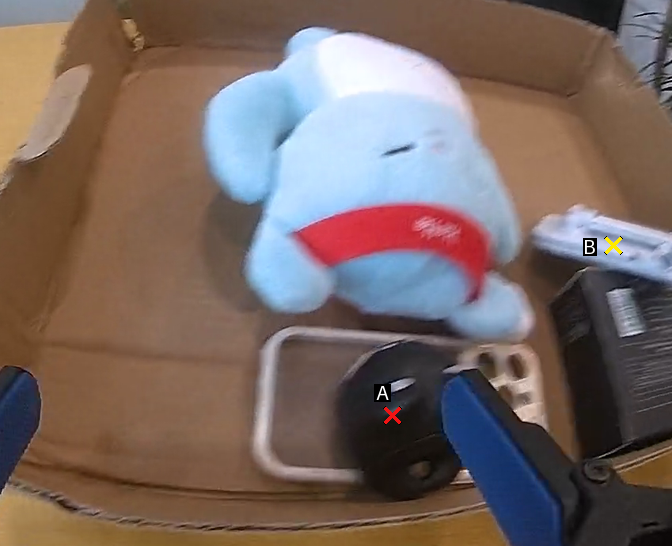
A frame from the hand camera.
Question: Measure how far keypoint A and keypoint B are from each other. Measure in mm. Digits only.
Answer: 179

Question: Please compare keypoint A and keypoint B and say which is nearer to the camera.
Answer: keypoint A

